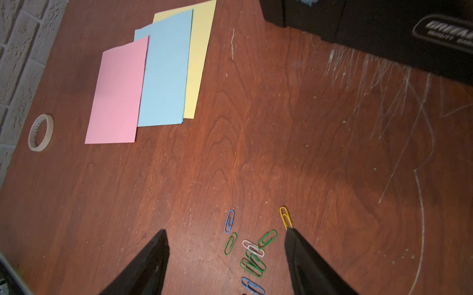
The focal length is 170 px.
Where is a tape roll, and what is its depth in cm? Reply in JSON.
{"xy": [35, 148], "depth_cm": 41.1}
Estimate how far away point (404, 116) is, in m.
0.171
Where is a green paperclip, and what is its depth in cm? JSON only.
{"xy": [230, 240], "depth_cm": 21.3}
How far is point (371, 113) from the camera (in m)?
0.182
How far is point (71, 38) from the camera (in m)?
0.459
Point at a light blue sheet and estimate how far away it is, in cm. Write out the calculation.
Location: (163, 94)
Opposite edges: (154, 125), (163, 19)
Size in pixels = √((163 − 154)² + (125 − 19)²) = 106 px
Actual size ≈ 20.2 cm
Depth = focal length × actual size ÷ size in pixels = 170 × 20.2 ÷ 106 = 32.4 cm
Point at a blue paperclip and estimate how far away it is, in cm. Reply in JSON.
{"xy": [229, 223], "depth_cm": 21.8}
